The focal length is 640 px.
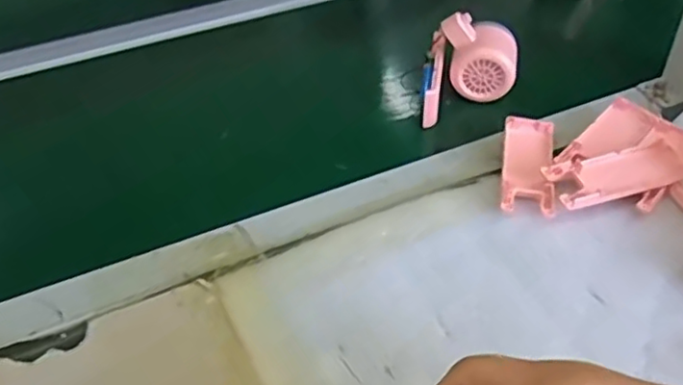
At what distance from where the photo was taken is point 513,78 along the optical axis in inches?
23.27

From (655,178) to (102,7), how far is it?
0.949 metres

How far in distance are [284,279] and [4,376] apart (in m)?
0.188

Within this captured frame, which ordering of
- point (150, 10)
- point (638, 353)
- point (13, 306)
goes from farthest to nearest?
point (150, 10) > point (13, 306) > point (638, 353)

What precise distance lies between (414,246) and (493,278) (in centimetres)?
6.1

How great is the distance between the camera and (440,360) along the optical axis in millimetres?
408

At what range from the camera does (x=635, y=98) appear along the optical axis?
0.607 metres

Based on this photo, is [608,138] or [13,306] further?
[608,138]

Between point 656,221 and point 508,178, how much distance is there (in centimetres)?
11.2

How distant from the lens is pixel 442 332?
42.2 cm

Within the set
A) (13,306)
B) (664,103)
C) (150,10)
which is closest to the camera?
(13,306)

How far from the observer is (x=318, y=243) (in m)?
0.479

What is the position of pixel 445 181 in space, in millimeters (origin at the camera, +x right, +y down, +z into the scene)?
(84, -9, 522)

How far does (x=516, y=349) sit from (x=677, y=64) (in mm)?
344

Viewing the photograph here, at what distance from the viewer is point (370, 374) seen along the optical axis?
40.4cm

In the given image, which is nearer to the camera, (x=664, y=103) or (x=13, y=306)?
(x=13, y=306)

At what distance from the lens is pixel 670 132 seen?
0.537 m

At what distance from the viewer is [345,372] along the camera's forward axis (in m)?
0.404

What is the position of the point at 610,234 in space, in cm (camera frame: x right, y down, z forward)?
(19.8, 3.1, 47.5)

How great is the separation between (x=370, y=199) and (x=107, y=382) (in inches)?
9.17

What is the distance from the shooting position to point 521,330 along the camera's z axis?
1.387ft

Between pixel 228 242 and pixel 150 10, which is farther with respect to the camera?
pixel 150 10

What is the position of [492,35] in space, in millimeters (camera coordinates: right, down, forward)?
(137, -144, 588)
